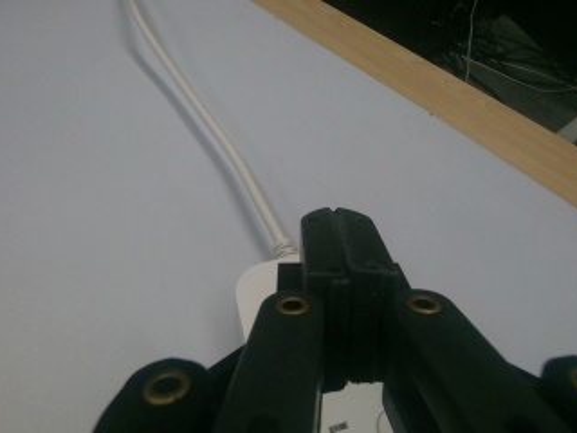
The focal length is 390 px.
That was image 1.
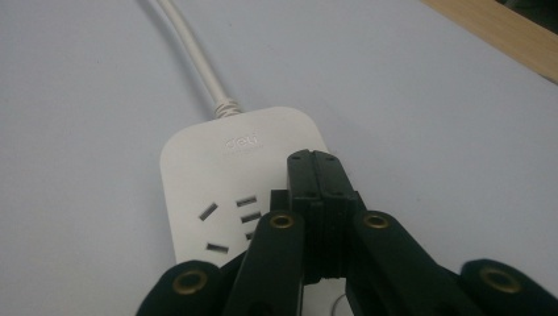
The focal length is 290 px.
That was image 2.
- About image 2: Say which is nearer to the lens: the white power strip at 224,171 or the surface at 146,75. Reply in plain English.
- The nearer to the camera, of the white power strip at 224,171 and the surface at 146,75, is the white power strip at 224,171.
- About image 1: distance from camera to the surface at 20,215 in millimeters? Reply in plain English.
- The surface at 20,215 lies at roughly 241 millimetres from the camera.
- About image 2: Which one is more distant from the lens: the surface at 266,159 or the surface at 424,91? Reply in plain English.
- Of the surface at 266,159 and the surface at 424,91, the one farther from the camera is the surface at 424,91.
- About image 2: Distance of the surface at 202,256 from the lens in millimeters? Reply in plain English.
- In camera coordinates, the surface at 202,256 has a depth of 94 millimetres.
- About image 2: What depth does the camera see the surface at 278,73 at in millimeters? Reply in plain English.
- The estimated depth of the surface at 278,73 from the camera is 178 millimetres.
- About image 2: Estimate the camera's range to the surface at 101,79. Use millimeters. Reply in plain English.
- Along the camera's viewing axis, the surface at 101,79 is 165 millimetres out.
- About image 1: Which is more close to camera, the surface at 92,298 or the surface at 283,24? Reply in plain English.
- Depth-wise, of the surface at 92,298 and the surface at 283,24, the nearer is the surface at 92,298.
